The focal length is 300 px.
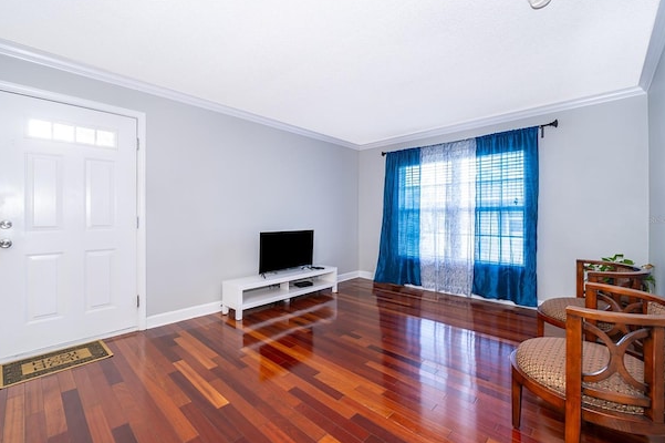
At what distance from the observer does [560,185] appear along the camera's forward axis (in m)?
3.61

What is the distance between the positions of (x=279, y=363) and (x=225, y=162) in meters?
2.44

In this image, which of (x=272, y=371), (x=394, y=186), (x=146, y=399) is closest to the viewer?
(x=146, y=399)

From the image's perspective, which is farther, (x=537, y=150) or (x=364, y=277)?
(x=364, y=277)

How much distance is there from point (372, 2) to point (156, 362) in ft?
9.89

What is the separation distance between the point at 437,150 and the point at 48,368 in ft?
16.1

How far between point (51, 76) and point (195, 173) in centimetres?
138

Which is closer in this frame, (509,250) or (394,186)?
(509,250)

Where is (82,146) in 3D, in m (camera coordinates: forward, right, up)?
(2.73, -2.27, 0.68)

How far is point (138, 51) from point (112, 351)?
2.51 m

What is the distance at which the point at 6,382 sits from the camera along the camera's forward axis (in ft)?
6.91

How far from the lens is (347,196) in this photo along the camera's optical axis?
17.9 ft

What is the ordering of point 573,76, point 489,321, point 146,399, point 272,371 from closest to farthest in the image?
1. point 146,399
2. point 272,371
3. point 573,76
4. point 489,321

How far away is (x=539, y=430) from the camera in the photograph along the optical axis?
65.5 inches

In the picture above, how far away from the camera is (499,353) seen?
2.59 meters

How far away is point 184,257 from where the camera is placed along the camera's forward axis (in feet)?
11.0

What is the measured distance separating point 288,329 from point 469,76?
3.05 meters

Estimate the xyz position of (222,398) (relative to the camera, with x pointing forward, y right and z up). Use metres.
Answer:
(1.96, -0.71, -1.14)

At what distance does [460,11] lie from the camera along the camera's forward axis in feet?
6.18

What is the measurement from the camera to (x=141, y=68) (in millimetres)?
2672

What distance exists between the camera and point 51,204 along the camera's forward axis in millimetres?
2575

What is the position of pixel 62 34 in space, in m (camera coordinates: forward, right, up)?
(2.19, -1.98, 1.37)

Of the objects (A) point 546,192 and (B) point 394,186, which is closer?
(A) point 546,192
